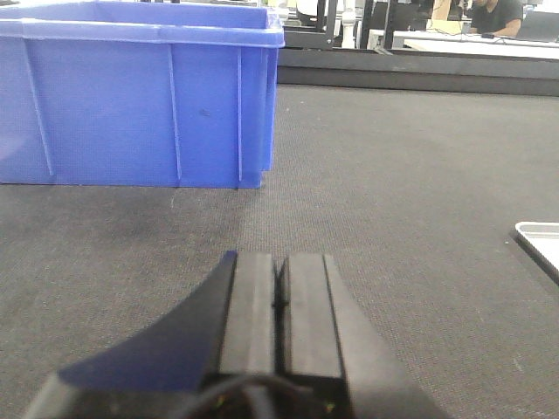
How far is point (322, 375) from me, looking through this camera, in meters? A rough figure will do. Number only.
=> 0.07
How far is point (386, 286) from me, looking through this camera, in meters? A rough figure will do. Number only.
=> 0.34
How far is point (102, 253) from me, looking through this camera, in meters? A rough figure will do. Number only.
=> 0.36
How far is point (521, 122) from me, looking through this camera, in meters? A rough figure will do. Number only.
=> 0.81
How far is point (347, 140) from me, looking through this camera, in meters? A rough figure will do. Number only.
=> 0.67
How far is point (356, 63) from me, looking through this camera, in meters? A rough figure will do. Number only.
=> 1.02
